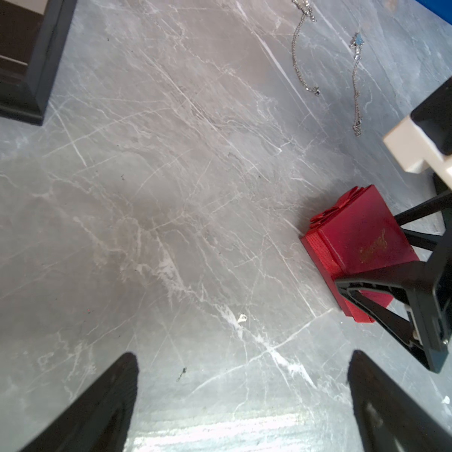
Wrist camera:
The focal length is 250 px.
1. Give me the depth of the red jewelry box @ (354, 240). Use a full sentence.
The red jewelry box has a depth from the camera of 21.4 cm.
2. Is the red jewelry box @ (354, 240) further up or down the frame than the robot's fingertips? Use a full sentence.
The red jewelry box @ (354, 240) is further up in the frame.
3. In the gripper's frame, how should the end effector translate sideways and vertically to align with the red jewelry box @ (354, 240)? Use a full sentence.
To line the gripper up with the red jewelry box @ (354, 240) in its own frame, it should move 9.3 cm to the right and 2.3 cm down.
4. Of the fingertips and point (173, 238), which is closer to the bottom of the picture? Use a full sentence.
The fingertips are nearer the bottom of the picture than point (173, 238).
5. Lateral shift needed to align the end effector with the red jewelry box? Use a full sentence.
The lateral offset of the red jewelry box from the gripper fingertips is 9.3 cm to the right.
